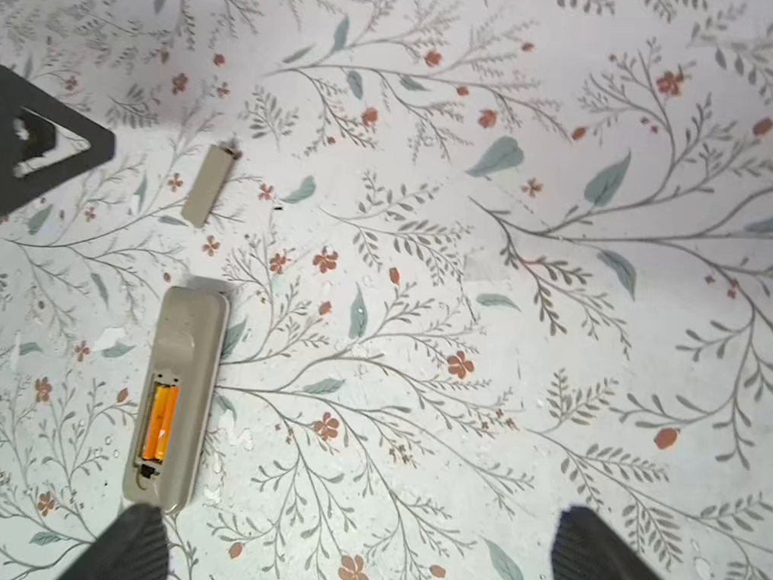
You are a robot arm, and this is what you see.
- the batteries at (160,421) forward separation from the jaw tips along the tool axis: 7.4 inches
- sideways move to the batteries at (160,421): left: 5.0 inches
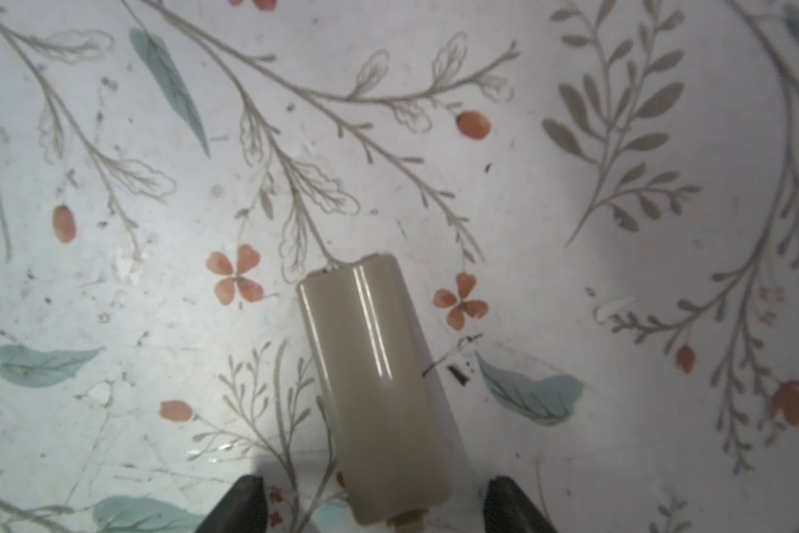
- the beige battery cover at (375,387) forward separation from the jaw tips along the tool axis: 0.3 inches
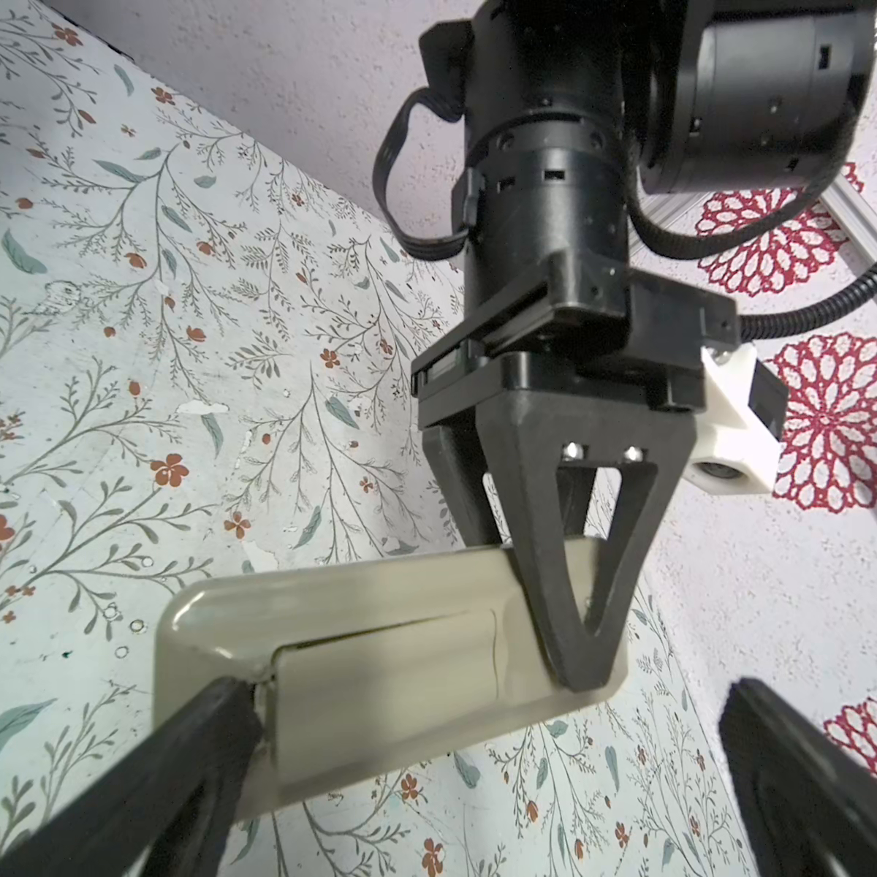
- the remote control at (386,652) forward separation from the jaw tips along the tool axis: 0.6 inches
